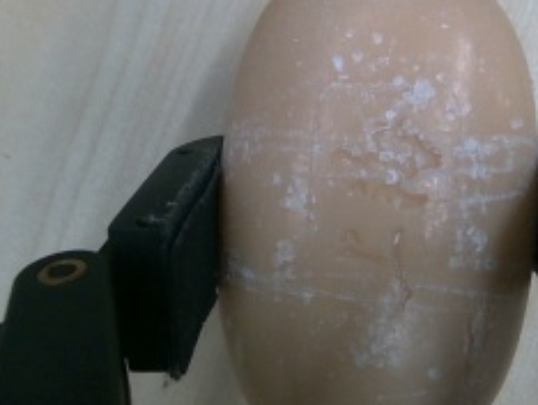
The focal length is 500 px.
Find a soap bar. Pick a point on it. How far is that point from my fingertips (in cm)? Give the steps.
Where the fingertips would meet: pixel (371, 173), depth ≈ 11.4 cm
Soap bar: pixel (380, 143), depth ≈ 7.4 cm
Ahead = object depth - fingertip depth = 7.4 - 11.4 = -4.0 cm
Right of the fingertips ≈ -0.2 cm
Down from the fingertips ≈ -0.7 cm
Distance = sqrt(ahead^2 + right^2 + down^2) = sqrt((-4.0)^2 + (-0.2)^2 + (-0.7)^2) = 4.1 cm
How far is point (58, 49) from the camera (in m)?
0.124
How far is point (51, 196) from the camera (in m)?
0.122
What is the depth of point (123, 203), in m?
0.122
